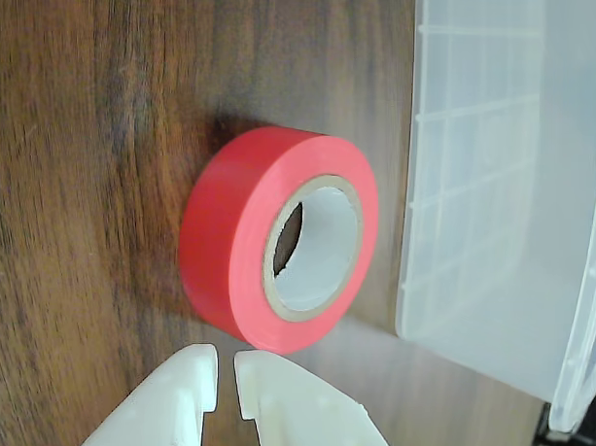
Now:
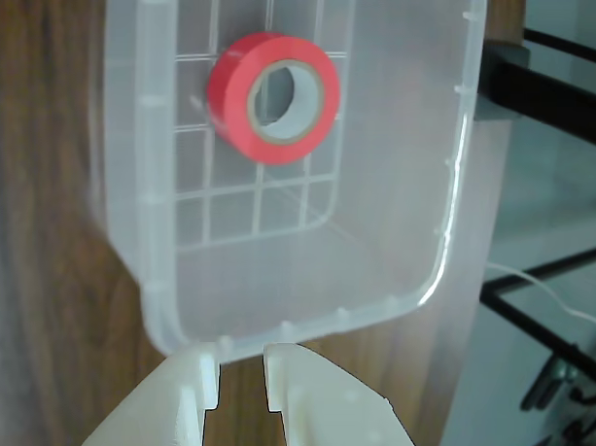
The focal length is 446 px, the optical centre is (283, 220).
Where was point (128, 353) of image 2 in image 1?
hidden
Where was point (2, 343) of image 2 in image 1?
out of view
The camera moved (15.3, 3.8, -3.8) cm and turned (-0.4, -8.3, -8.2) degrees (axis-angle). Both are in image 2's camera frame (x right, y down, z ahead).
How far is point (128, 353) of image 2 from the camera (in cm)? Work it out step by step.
Match in image 1: hidden, so can't triangulate
Depth ≈ 27.2 cm
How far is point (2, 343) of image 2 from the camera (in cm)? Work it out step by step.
Match in image 1: out of view, so can't triangulate
Depth ≈ 22.0 cm
